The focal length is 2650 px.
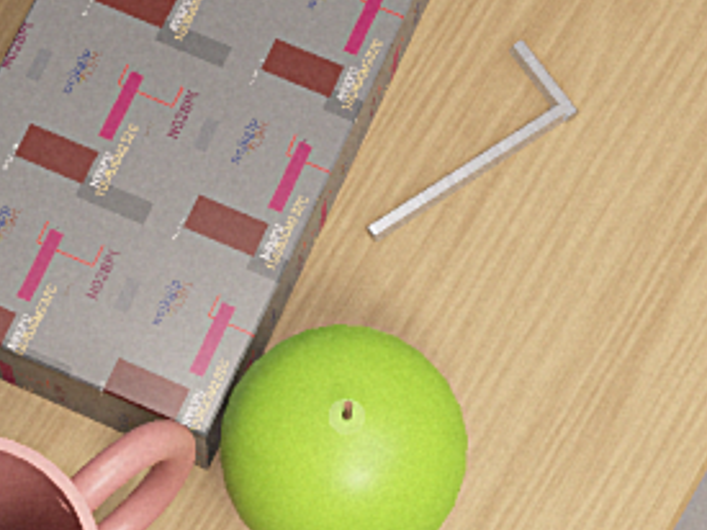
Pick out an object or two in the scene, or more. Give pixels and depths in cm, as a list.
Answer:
- hex key [492,153]: 77.1 cm
- box [214,37]: 74.7 cm

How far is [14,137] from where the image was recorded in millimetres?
734

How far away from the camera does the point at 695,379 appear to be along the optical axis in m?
0.756

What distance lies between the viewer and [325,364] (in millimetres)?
692

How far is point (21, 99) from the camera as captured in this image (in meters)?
0.738

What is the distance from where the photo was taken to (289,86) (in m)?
0.742
